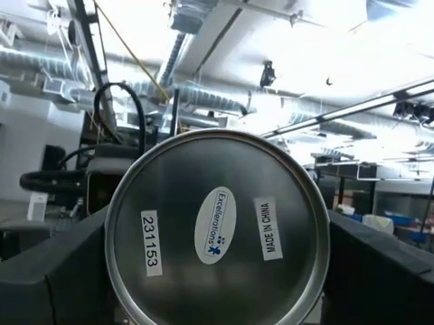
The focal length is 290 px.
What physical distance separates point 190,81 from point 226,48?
3.093 feet

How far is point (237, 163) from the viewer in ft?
0.309

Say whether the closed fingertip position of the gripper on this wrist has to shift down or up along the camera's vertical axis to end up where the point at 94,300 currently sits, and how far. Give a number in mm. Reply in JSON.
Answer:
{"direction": "down", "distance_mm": 19}

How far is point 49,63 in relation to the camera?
414.2 centimetres

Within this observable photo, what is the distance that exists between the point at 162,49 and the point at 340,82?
2.614m

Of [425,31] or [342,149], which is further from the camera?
[342,149]

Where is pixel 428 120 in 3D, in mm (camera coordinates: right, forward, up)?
(3341, 5002, 670)

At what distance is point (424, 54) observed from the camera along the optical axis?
364.1 cm

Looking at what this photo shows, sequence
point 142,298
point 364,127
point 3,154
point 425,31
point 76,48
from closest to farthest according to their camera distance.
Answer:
point 142,298
point 425,31
point 76,48
point 3,154
point 364,127

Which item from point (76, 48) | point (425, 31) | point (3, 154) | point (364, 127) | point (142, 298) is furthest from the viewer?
point (364, 127)

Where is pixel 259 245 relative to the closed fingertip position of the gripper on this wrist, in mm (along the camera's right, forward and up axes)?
(14, -19, -6)

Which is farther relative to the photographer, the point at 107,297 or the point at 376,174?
the point at 376,174

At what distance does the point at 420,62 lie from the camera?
3765 mm

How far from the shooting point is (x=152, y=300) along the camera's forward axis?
0.270ft

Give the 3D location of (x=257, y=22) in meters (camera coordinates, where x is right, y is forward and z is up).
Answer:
(0.459, 3.396, 1.602)

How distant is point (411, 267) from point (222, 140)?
0.187ft

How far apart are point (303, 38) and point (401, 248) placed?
12.999 ft

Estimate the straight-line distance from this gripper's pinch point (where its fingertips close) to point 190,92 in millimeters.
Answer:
4841

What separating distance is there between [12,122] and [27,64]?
1022 mm

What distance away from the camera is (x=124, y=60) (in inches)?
168.58

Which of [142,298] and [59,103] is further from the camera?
[59,103]

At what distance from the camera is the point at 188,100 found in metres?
4.976

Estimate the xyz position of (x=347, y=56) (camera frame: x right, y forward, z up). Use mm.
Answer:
(1627, 3855, 1336)

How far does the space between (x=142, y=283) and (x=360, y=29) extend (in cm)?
389.5

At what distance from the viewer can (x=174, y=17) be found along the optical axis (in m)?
3.147

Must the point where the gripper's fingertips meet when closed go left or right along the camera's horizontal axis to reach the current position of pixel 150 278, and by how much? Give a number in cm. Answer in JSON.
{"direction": "left", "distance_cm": 1.8}

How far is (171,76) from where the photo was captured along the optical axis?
441.0 centimetres
